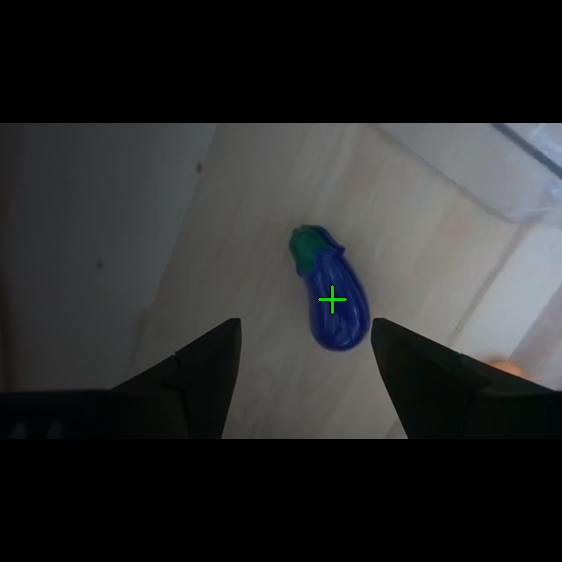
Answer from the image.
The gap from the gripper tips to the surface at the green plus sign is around 0.053 m.
